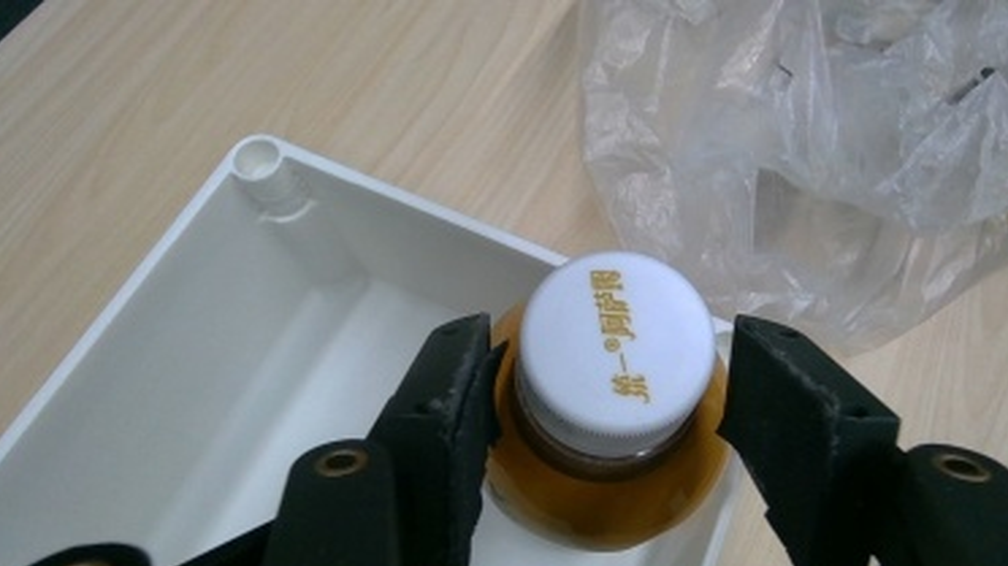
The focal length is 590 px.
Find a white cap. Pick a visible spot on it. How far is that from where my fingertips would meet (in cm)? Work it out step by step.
Where the fingertips would meet: at (611, 364), depth: about 11.4 cm
White cap: at (619, 353), depth: about 7.1 cm
Forward = object depth - fingertip depth = 7.1 - 11.4 = -4.3 cm
Right of the fingertips: about -0.3 cm
Down from the fingertips: about -0.4 cm
Straight-line distance = sqrt(forward^2 + right^2 + down^2) = sqrt((-4.3)^2 + (-0.3)^2 + (-0.4)^2) = 4.3 cm
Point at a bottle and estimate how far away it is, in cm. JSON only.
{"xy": [611, 450], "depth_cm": 7.5}
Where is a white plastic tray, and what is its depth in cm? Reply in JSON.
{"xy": [239, 358], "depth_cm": 24.2}
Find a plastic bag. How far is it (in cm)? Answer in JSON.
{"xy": [825, 139], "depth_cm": 23.7}
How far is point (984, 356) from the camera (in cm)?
26.2
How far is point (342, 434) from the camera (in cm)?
24.9
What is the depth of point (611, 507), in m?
0.093
